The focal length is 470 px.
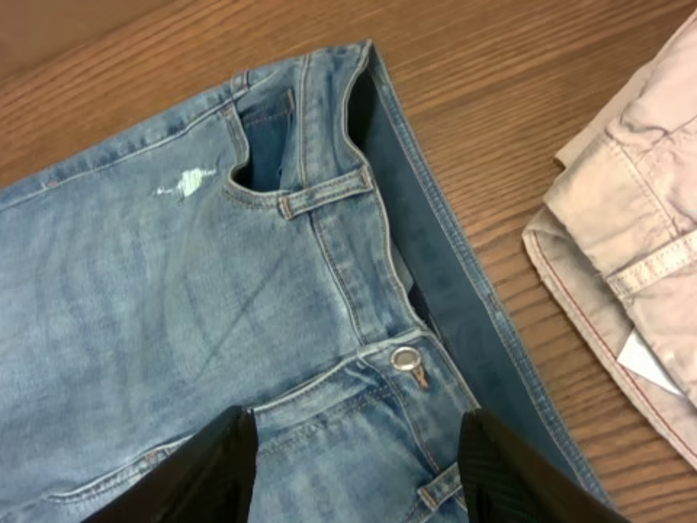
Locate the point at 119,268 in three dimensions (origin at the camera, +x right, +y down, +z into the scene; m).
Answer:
(-0.151, 0.004, 0.313)

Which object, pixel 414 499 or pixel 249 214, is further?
pixel 249 214

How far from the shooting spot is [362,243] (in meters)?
0.271

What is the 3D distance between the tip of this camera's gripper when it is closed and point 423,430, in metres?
0.174

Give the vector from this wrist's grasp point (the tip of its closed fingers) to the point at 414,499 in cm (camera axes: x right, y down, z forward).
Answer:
(3.4, 9.3, 15.7)

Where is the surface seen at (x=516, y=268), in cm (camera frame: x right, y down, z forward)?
(9.7, 0.4, 27.1)

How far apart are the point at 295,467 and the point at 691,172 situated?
9.70 inches

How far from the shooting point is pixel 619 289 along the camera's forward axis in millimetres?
219

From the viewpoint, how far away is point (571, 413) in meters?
0.250

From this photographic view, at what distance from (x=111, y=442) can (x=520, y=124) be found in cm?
32.0

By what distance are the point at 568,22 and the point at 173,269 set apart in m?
0.300

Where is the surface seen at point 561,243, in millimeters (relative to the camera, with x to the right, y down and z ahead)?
(115, -10, 251)

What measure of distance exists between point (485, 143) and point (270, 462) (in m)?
0.229

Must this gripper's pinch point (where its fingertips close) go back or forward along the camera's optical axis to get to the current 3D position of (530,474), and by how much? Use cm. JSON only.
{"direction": "back", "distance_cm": 3.1}

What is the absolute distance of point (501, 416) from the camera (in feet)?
0.837

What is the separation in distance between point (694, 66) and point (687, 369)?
13.4cm

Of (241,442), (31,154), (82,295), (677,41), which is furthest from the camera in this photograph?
(31,154)

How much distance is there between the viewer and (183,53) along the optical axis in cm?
34.5

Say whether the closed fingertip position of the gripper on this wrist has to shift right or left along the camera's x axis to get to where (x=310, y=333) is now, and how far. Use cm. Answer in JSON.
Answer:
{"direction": "left", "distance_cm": 2.3}

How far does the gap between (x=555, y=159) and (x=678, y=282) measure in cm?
10.3

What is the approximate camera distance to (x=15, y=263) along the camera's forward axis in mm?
330

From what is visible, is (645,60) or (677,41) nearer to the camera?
(677,41)

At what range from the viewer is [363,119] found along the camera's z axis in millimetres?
293

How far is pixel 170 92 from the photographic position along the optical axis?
1.116 ft

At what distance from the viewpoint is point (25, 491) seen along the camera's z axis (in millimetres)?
294

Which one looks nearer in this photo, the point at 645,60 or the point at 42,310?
the point at 645,60

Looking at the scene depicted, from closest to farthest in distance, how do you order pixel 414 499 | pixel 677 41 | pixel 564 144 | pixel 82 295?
pixel 677 41
pixel 414 499
pixel 564 144
pixel 82 295
